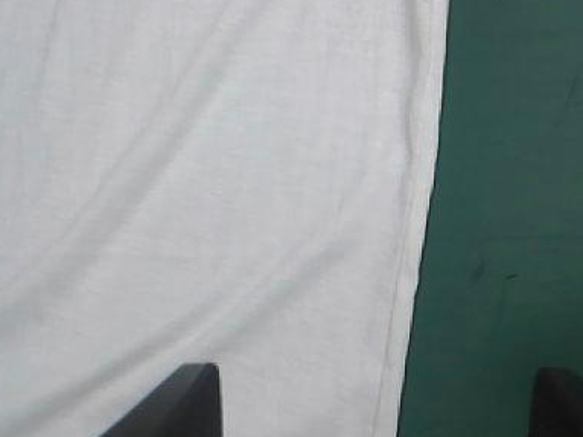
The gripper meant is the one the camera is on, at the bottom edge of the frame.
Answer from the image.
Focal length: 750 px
Question: Distance and direction, both horizontal and vertical, from the gripper's aim to the T-shirt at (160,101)?
Answer: Left 0.099 metres / up 0.001 metres.

Question: tcp to the T-shirt along the approach axis, how far
Answer: About 0.250 metres.

